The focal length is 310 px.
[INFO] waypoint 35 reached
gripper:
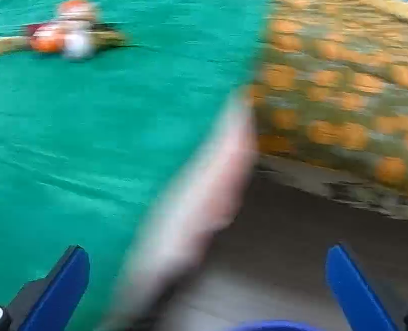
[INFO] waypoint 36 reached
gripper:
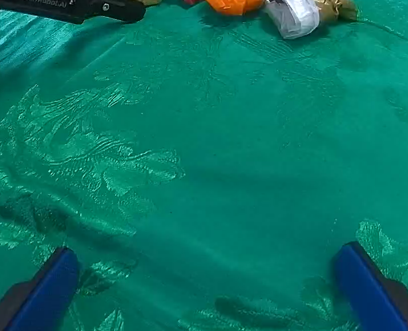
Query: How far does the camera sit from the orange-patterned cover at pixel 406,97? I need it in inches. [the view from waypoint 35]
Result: 17
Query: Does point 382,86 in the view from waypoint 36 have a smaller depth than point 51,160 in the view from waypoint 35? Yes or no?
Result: yes
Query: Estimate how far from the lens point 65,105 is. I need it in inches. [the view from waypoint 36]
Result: 6
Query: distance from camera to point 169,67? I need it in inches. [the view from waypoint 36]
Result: 7
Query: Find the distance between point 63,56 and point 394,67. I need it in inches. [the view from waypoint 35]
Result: 21
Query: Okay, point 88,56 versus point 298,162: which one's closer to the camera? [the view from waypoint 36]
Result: point 298,162
